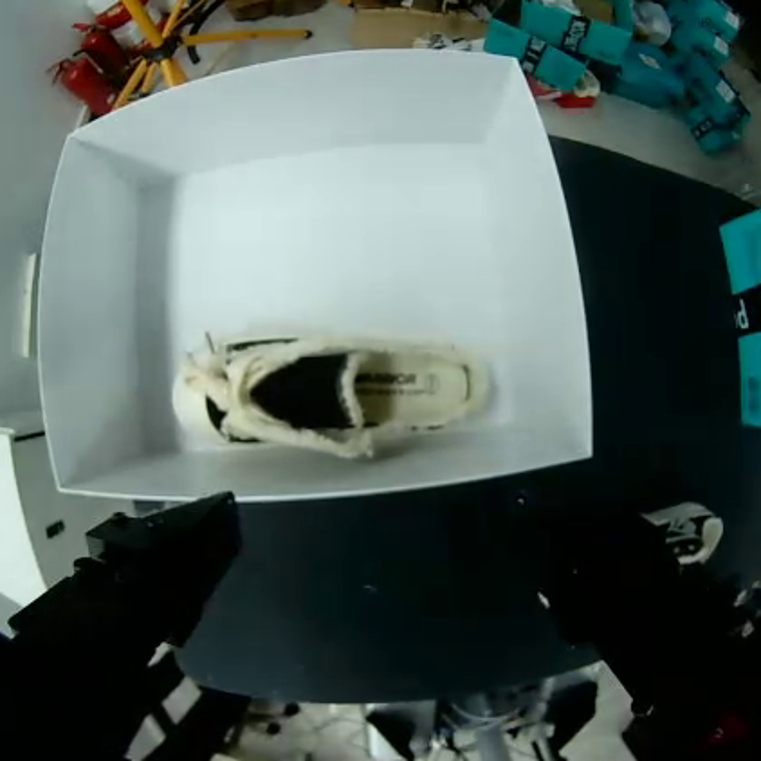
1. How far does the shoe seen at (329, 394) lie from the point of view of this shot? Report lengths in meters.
0.278
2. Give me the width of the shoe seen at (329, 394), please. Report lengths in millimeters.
75
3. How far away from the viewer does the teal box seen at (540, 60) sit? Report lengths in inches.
33.8
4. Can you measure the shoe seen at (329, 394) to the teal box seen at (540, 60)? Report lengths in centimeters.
132.1
